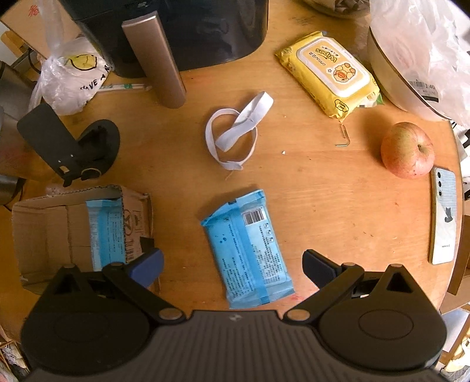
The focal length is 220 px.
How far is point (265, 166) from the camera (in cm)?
25.5
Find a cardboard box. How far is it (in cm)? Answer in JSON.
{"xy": [53, 235], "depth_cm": 21.5}
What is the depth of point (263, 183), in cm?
25.3
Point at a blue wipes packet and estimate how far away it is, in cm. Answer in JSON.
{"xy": [240, 232], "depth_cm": 23.6}
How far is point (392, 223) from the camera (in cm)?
24.3
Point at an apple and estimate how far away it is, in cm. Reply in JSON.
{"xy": [407, 150], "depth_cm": 19.8}
